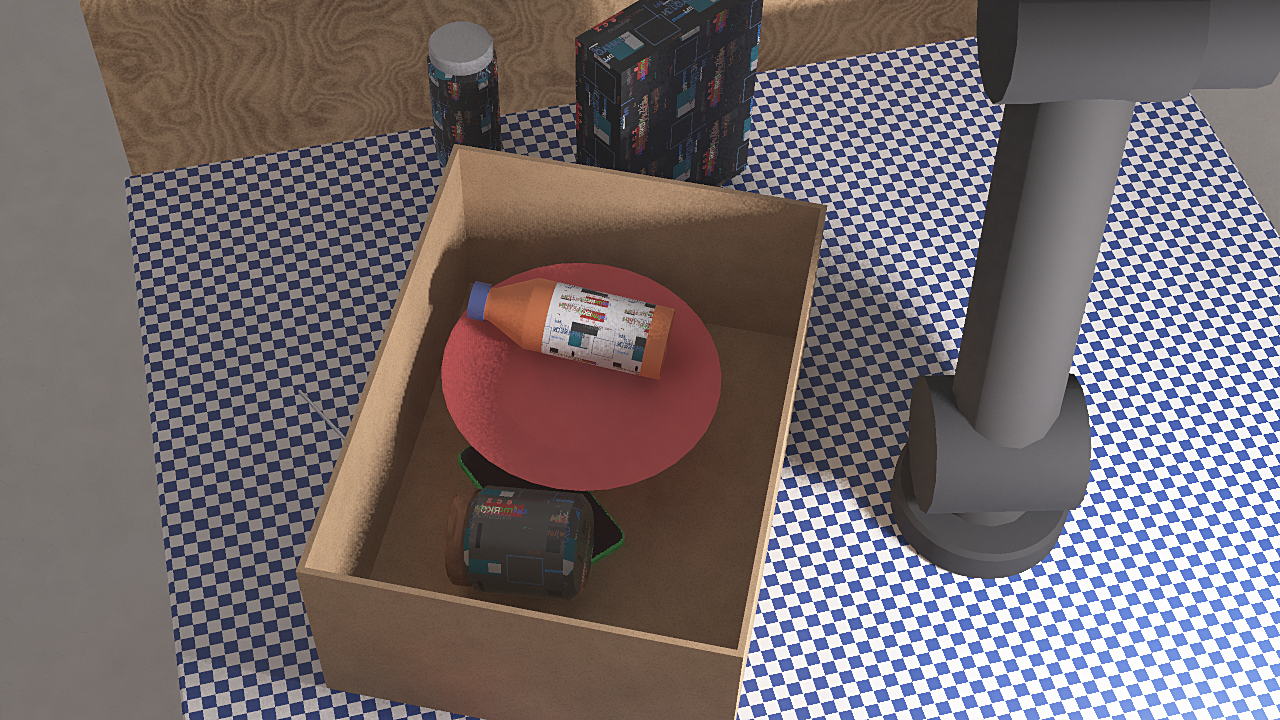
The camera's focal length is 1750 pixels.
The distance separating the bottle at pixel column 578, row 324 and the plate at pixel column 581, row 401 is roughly 6 centimeters.
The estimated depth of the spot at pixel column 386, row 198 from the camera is 158 centimeters.
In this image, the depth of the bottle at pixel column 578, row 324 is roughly 134 centimeters.
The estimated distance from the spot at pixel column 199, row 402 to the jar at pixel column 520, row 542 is 34 centimeters.
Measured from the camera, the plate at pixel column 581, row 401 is 136 centimeters away.
